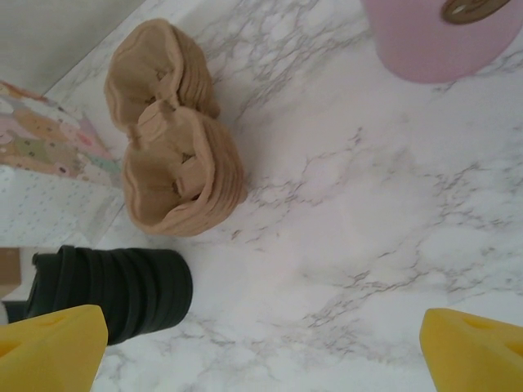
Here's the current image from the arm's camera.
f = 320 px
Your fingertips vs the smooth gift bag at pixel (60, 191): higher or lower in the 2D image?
lower
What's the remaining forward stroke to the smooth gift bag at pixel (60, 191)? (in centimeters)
25.4 cm
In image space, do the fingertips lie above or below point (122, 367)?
above
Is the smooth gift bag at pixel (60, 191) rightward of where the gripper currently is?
no
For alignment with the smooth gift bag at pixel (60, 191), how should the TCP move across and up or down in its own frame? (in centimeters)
left 22.6 cm and down 6.9 cm
